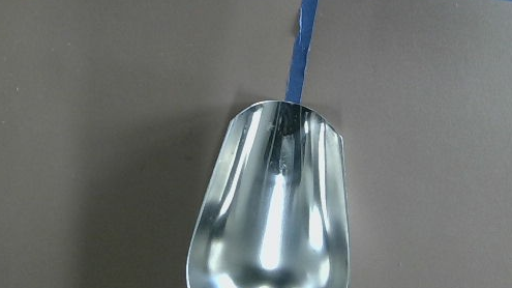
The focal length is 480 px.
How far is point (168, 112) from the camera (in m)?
0.322
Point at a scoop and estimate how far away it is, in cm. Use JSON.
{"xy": [267, 268], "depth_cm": 30.0}
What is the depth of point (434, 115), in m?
0.309
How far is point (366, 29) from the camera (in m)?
0.306
